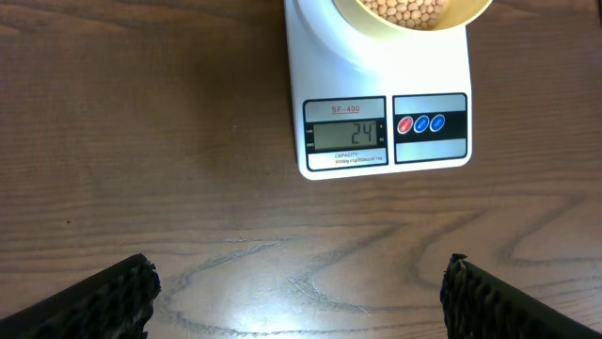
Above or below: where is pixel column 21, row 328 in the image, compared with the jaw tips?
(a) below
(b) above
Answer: (a) below
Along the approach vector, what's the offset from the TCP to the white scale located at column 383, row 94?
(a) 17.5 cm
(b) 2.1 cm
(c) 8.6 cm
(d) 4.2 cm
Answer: (a) 17.5 cm
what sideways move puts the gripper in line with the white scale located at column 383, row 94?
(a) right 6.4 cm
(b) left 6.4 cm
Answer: (a) right 6.4 cm
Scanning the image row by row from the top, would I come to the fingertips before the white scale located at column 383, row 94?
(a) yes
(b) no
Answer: (b) no
